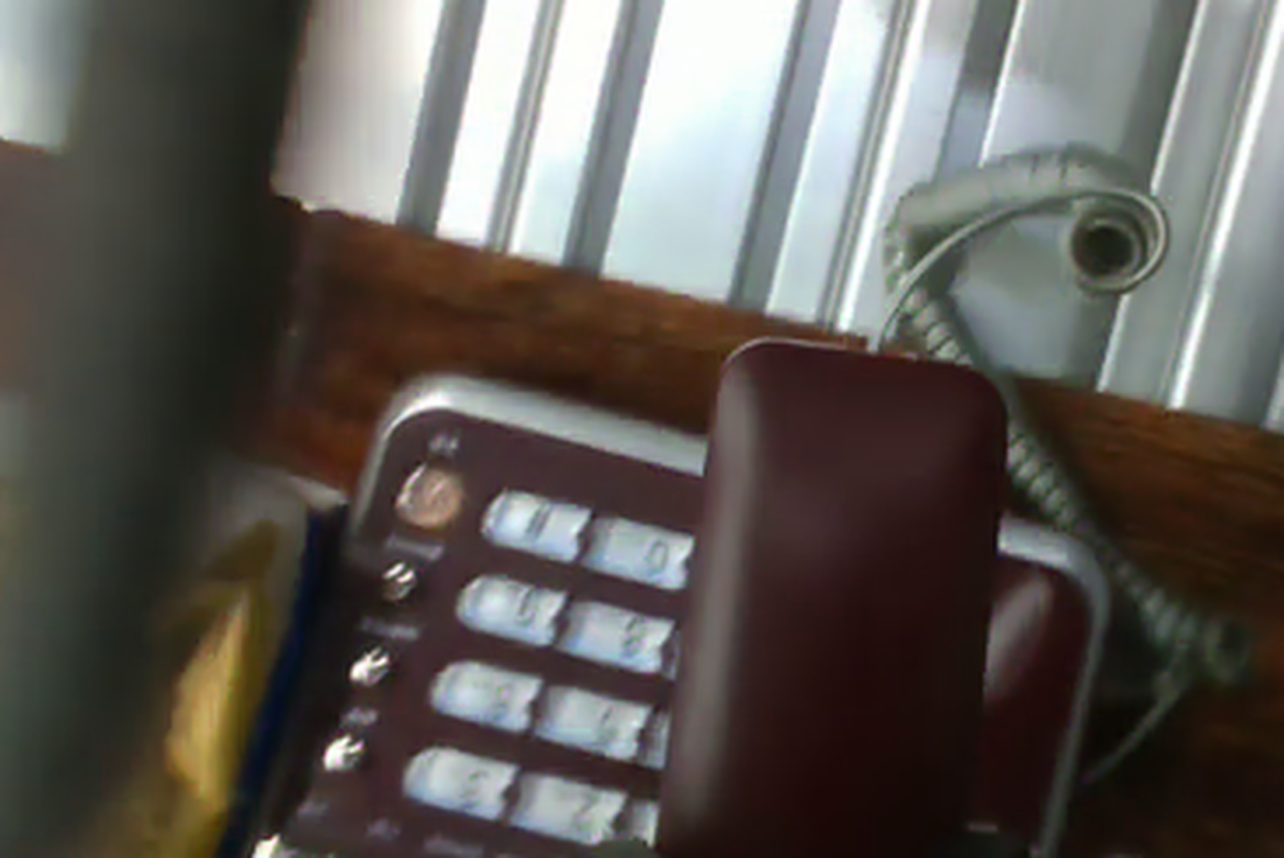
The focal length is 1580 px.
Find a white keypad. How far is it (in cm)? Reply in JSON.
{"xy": [509, 607], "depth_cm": 33.7}
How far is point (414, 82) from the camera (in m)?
0.369
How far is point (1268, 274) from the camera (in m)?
0.362
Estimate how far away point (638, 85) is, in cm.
36.7
